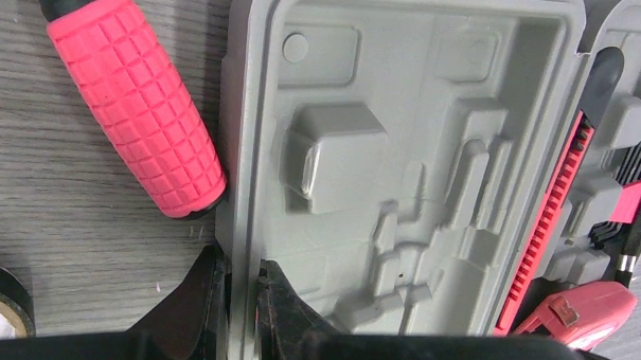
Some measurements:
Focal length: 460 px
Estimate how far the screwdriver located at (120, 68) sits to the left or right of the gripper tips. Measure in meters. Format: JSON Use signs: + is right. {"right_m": -0.025}
